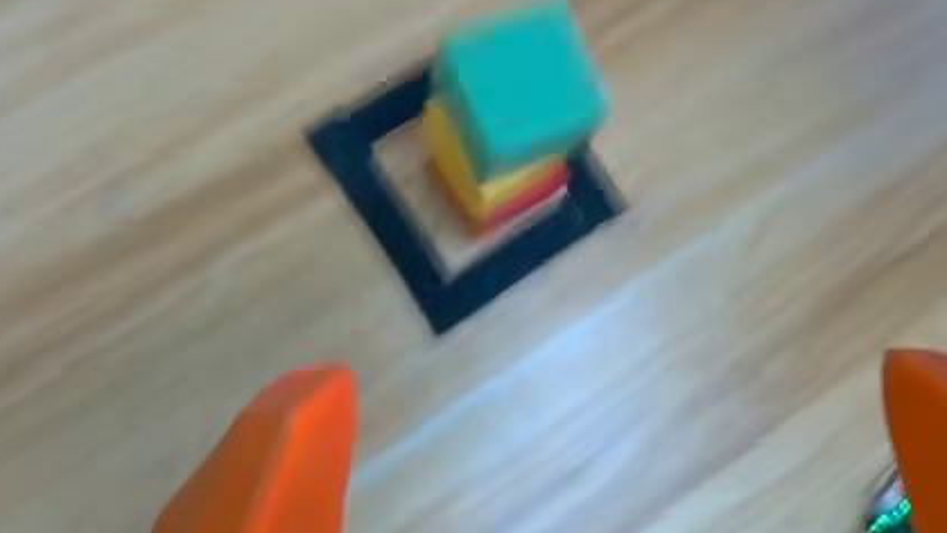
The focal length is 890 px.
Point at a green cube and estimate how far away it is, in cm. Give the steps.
Location: (514, 75)
Endpoints: (491, 17), (546, 156)
Apparent span = sqrt((546 - 491)^2 + (156 - 17)^2) = 149 px
True span ≈ 4.4 cm
Depth = focal length * true span / apparent span = 890 * 4.4 / 149 = 26.3 cm
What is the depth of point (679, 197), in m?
0.400
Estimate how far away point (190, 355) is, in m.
0.356
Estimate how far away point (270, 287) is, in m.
0.363
